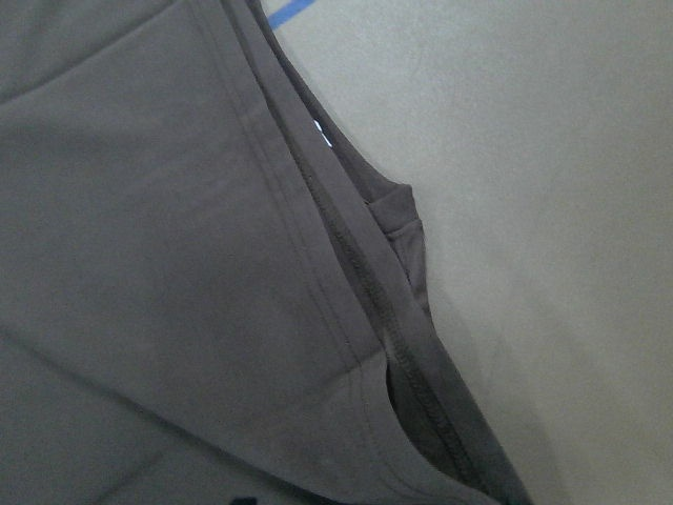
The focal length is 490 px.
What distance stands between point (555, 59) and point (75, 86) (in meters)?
0.29

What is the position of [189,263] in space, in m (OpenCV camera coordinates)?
(-0.080, 0.007, 0.264)

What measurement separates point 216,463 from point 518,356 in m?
0.15

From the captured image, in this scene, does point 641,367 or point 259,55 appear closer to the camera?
point 641,367

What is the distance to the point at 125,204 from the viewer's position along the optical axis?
283 mm

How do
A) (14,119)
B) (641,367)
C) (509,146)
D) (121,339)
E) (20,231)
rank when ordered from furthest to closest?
(14,119)
(20,231)
(121,339)
(509,146)
(641,367)

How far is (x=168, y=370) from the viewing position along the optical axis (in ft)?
0.83

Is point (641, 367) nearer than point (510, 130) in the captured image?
Yes

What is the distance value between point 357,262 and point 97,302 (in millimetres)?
150

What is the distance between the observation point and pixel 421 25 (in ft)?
0.86

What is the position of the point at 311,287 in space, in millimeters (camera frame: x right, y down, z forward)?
(-13, 18, 242)

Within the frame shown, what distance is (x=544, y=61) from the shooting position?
0.24 m

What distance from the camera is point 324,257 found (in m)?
0.24

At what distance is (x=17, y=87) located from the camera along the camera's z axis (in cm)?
32.5

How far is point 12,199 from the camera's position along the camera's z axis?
0.999 ft

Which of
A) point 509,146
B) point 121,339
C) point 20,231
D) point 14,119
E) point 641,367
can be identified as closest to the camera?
point 641,367

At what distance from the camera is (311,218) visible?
250mm

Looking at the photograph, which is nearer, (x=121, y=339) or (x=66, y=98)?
(x=121, y=339)

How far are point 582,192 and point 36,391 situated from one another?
0.30m

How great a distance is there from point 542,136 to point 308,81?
12.7 cm

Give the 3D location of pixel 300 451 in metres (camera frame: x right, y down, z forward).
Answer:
(-0.018, 0.093, 0.226)

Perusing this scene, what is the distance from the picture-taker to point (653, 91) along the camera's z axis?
0.23 meters

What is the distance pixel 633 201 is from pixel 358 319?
0.14 meters
